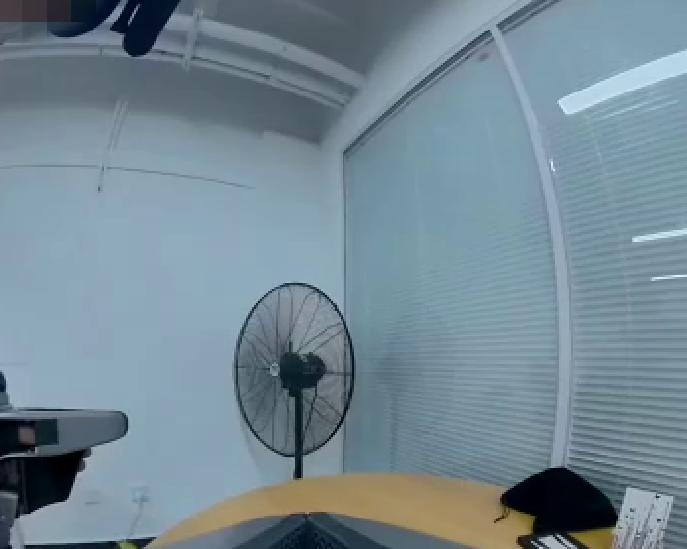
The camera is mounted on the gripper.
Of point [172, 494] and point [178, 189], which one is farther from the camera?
point [178, 189]
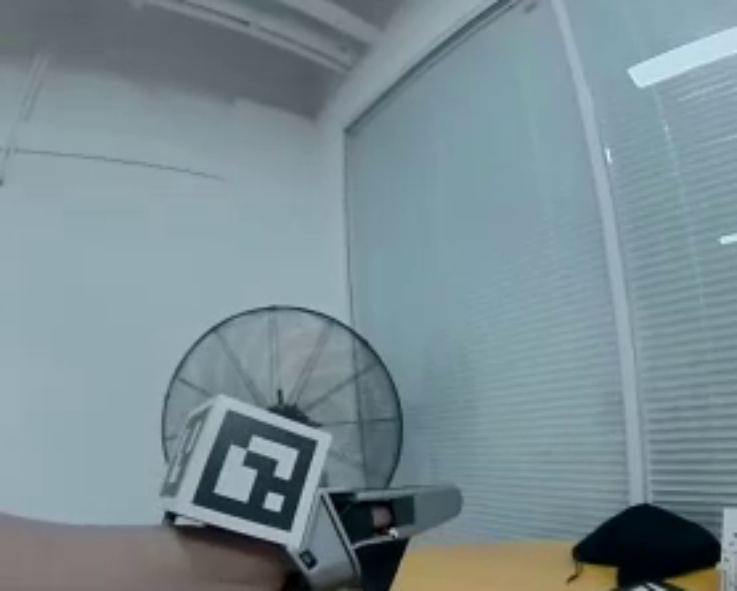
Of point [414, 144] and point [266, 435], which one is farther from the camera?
point [414, 144]
